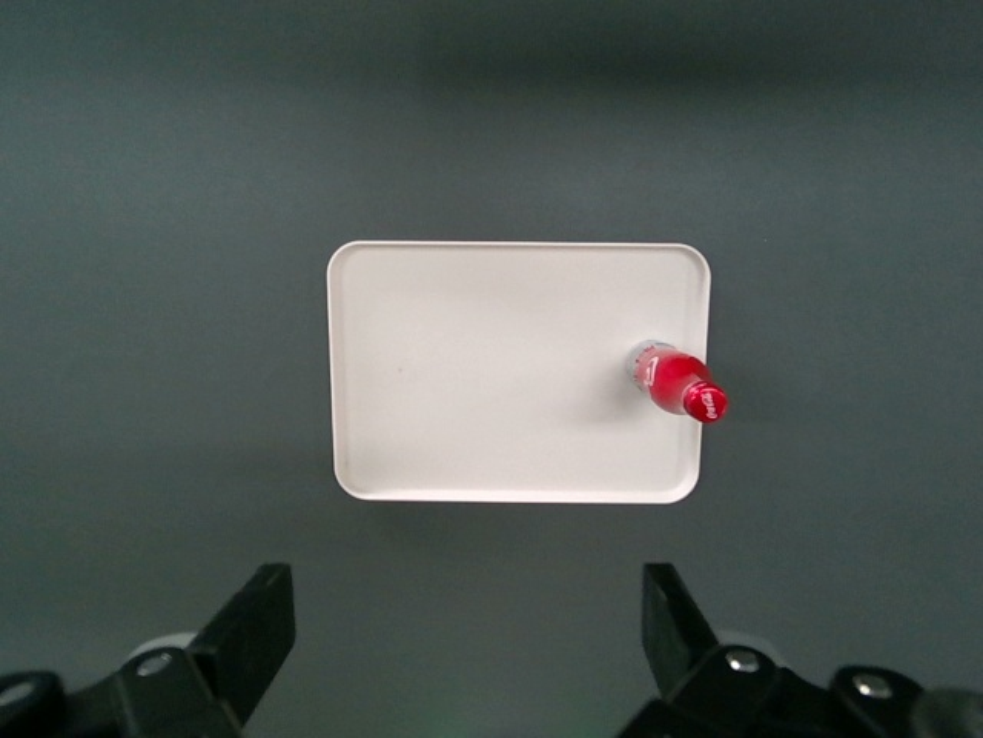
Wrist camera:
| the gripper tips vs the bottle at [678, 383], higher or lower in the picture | lower |
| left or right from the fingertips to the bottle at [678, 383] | right |
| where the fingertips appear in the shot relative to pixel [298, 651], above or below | above |
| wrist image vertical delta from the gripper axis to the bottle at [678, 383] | up by 0.005 m |
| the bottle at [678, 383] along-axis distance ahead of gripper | 0.298 m |
